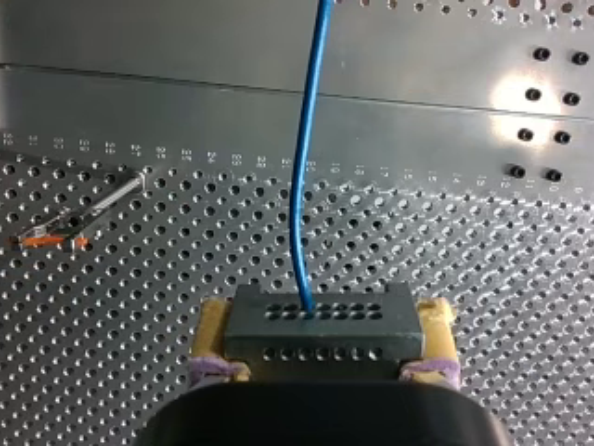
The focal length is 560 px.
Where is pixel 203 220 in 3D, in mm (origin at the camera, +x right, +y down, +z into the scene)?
(-78, -2, 471)

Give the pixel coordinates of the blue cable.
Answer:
(299, 196)

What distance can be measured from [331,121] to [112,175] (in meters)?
0.185

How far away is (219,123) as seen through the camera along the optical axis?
0.449 metres

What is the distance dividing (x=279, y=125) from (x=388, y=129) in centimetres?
8.7

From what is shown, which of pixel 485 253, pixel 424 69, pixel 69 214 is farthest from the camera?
pixel 485 253

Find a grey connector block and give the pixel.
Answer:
[322, 326]

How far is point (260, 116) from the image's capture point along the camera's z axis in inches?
17.56

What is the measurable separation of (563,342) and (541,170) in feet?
0.536

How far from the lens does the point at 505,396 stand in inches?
20.19

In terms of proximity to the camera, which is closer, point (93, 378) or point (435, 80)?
point (435, 80)

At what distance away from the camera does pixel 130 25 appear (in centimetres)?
43.0

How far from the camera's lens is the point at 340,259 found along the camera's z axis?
47.8cm

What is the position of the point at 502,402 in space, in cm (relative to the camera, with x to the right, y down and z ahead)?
(19.3, 16.8, 51.5)

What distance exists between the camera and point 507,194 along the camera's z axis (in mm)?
458

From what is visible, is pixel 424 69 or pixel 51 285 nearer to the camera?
pixel 424 69

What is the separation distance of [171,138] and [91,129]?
6.3 cm

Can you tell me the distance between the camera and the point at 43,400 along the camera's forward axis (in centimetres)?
52.4

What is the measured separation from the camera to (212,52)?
1.421 ft
